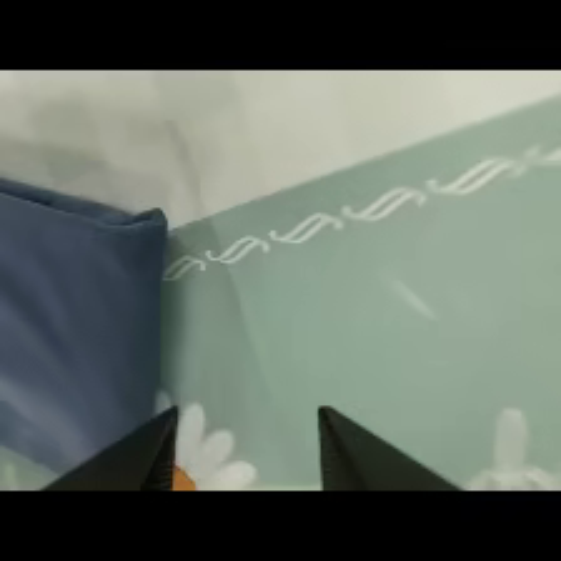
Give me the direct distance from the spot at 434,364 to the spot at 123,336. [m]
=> 0.162
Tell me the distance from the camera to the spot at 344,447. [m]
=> 0.162
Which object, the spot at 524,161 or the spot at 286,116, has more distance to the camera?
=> spot at 286,116
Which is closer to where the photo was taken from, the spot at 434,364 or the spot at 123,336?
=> spot at 434,364
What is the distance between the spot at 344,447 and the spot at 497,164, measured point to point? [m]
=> 0.136
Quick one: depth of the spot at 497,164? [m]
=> 0.226
